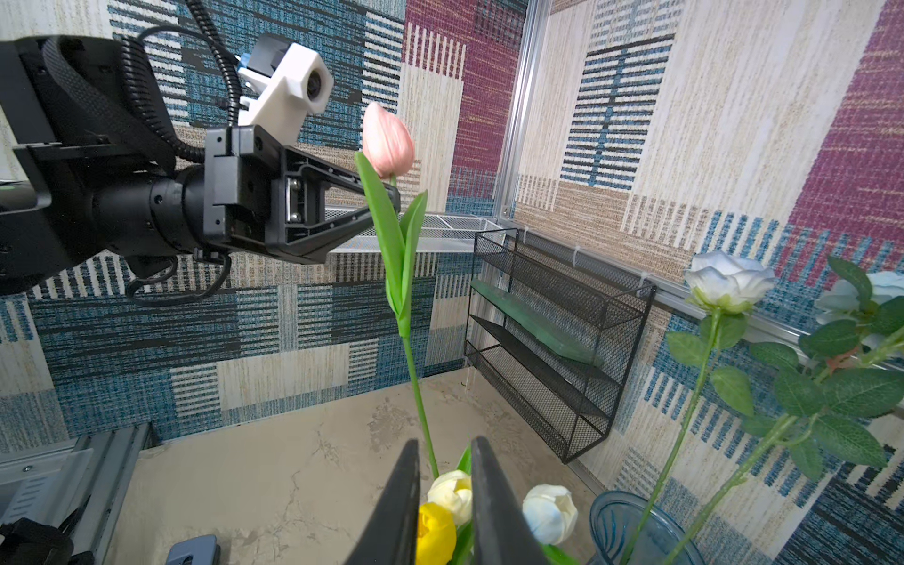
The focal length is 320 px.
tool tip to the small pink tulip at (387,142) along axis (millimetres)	158
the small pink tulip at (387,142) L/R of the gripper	left
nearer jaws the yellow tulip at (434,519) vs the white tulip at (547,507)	yellow tulip
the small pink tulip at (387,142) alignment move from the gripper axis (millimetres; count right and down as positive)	(-40, -70)
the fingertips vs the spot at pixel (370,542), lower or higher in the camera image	higher
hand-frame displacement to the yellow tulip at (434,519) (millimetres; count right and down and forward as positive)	(-8, 126, 52)
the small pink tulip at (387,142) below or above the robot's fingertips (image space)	above
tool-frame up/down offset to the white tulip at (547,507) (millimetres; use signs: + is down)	146
